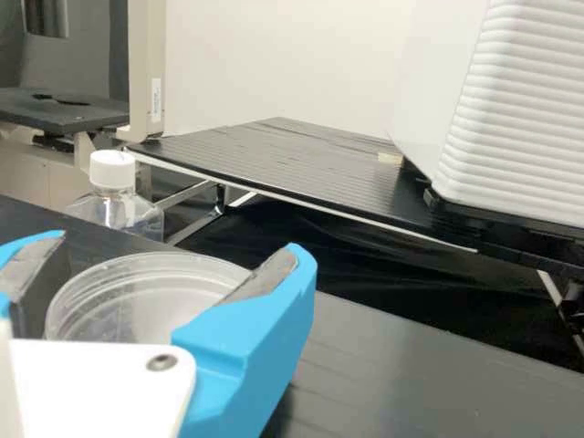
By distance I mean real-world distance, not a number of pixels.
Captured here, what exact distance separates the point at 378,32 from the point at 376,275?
593mm

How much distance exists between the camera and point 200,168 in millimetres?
461

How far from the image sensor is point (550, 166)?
30.3cm

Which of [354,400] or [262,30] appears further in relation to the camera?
[262,30]

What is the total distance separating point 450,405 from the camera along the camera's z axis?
173 millimetres

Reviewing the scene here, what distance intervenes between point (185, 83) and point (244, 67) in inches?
7.17

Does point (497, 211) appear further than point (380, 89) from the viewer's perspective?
No

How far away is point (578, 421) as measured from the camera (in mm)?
174

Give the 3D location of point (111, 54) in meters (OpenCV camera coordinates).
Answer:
(-0.533, -0.485, 1.225)

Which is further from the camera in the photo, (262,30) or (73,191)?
(262,30)

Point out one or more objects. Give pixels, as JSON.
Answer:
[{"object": "dish", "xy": [132, 306]}]

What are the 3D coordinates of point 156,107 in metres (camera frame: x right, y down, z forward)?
(-0.167, -0.137, 0.511)

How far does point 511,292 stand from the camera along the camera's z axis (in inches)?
25.76

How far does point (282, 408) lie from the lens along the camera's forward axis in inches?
6.21

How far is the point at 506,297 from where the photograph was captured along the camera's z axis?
64.0cm

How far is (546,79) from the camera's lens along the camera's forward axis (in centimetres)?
28.4

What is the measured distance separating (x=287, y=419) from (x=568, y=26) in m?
0.297

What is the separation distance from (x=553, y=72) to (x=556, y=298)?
49.0 centimetres
